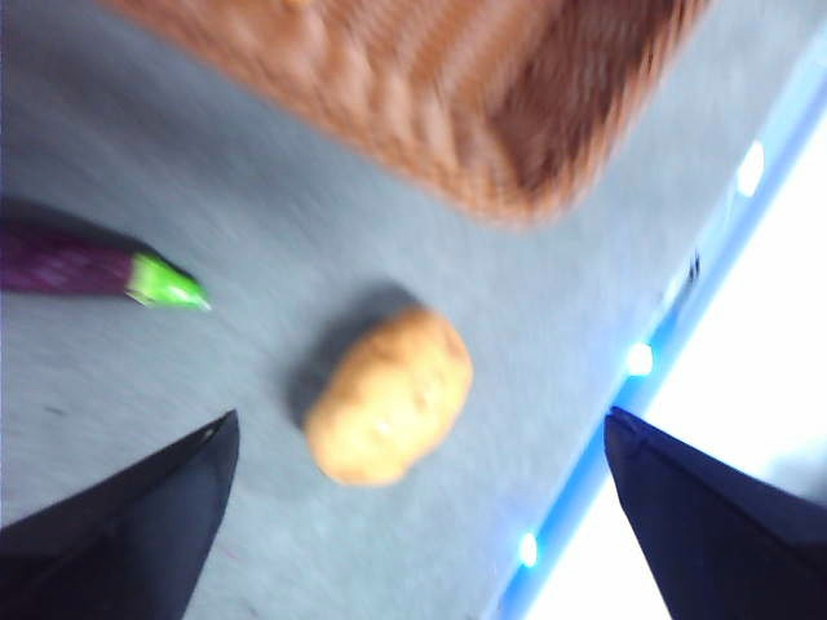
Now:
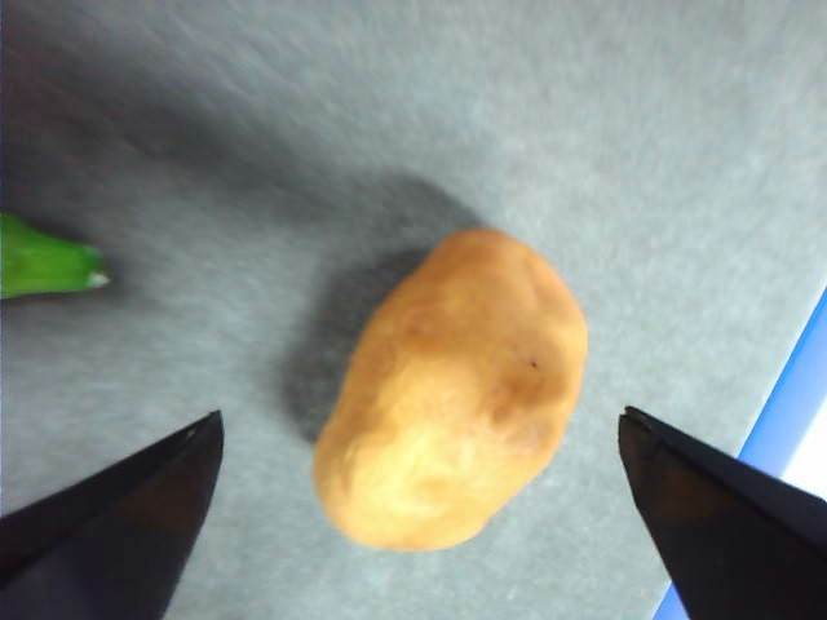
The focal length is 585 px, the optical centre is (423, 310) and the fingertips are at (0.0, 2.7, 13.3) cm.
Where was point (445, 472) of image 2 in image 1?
[387, 430]
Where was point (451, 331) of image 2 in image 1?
[400, 356]
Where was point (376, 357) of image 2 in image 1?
[359, 364]
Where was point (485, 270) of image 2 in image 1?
[422, 329]
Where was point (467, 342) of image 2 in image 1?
[408, 363]
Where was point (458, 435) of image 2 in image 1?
[396, 412]
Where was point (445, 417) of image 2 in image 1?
[391, 401]
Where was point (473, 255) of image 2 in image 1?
[417, 322]
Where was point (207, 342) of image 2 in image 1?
[250, 351]
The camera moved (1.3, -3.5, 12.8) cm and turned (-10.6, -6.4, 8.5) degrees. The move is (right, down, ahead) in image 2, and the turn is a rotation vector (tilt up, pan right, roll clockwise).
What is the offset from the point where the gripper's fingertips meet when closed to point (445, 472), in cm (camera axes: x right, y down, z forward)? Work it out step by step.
In image 1: (387, 430)
Lens distortion: small
Without the rotation = (387, 430) rotated by (10.6, 6.4, -8.5) degrees = (462, 320)
Shift in y = 320 - 472 = -152 px
Pixels from centre = 320 - 310 = 10 px
Depth = (focal length × move down - pixels from centre × move ahead) / shift = (585 × (-3.5) - 10 × 12.8) / (-152) = (-2047.5 - 128) / (-152) = -2175.5 / (-152) = 14.3 cm
Right of the camera = (x - centre x) × depth / focal length = (445 - 423) × 14.3 / 585 = 0.5 cm
Down from the camera = (y - centre y) × depth / focal length = (472 - 310) × 14.3 / 585 = 4.0 cm
From the fingertips = (right, down, depth) - fingertips = (0.5, 4.0, 14.3) - (0.0, 2.7, 13.3) = (0.5, 1.3, 1.0) cm
Would closing now pinch that exact spot? maybe
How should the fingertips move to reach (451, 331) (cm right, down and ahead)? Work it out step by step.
In image 1: (400, 356)
Lens distortion: small
Without the rotation = (400, 356) rotated by (10.6, 6.4, -8.5) degrees = (464, 246)
Shift in y = 246 - 331 = -85 px
Pixels from centre = 246 - 310 = -64 px
Depth = (focal length × move down - pixels from centre × move ahead) / shift = (585 × (-3.5) - (-64) × 12.8) / (-85) = (-2047.5 - (-819.2)) / (-85) = -1228.3 / (-85) = 14.5 cm
Right of the camera = (x - centre x) × depth / focal length = (451 - 423) × 14.5 / 585 = 0.7 cm
Down from the camera = (y - centre y) × depth / focal length = (331 - 310) × 14.5 / 585 = 0.5 cm
From the fingertips = (right, down, depth) - fingertips = (0.7, 0.5, 14.5) - (0.0, 2.7, 13.3) = (0.7, -2.2, 1.2) cm
Would closing now pinch that exact spot? no
